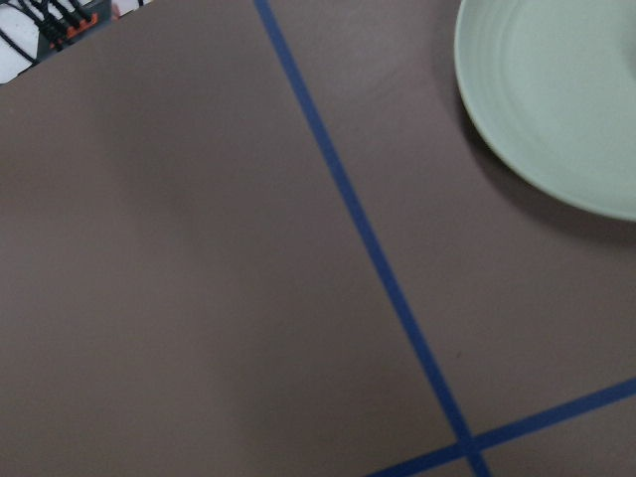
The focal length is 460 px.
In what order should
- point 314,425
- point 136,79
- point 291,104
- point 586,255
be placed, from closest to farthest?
point 586,255
point 314,425
point 291,104
point 136,79

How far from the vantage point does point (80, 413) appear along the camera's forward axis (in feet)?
1.138

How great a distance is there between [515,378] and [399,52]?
0.771 feet

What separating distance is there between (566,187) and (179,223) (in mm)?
269

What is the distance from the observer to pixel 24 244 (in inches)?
14.43

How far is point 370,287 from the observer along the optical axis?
0.316 meters

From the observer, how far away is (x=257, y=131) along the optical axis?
13.43 inches

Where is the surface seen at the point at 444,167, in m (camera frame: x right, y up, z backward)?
(0.086, 0.047, -0.311)

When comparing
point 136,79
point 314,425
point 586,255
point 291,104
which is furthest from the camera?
point 136,79

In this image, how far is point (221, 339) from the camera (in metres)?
0.332

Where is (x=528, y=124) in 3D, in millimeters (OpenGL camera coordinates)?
(137, 73, -300)

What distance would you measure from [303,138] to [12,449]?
12.89 inches

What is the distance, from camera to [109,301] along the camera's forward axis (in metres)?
0.350

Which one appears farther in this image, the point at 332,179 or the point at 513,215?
the point at 332,179

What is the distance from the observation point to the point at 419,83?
320 mm

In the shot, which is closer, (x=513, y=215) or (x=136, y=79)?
(x=513, y=215)

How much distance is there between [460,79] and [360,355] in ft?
0.644

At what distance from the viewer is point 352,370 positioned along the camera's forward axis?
12.38 inches

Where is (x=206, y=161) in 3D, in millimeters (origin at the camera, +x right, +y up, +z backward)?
(-85, 57, -346)

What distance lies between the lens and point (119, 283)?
0.350 metres

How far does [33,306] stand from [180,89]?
205 mm

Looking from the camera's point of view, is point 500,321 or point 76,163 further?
point 76,163

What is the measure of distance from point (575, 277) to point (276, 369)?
207 millimetres
